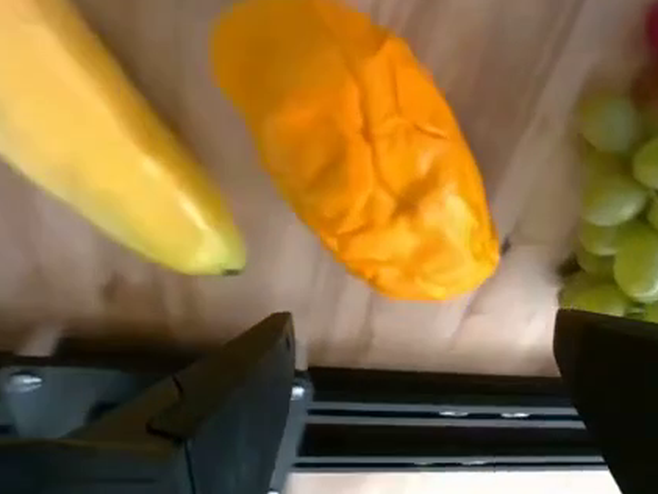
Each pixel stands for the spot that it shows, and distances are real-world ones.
* **the spot at (321, 247) ↔ the spot at (630, 288) distance:** 11.4cm.
* **depth order the spot at (371, 210) vs the spot at (321, 247) - farther:** The spot at (321, 247).
* **shallower of the spot at (630, 288) and the spot at (558, 199):** The spot at (630, 288).
* **less depth (the spot at (141, 52) vs the spot at (343, 58)):** The spot at (343, 58).
* **the spot at (572, 77) camera range:** 16.4cm.
* **the spot at (343, 58) to the spot at (558, 199) straight line:** 12.2cm.
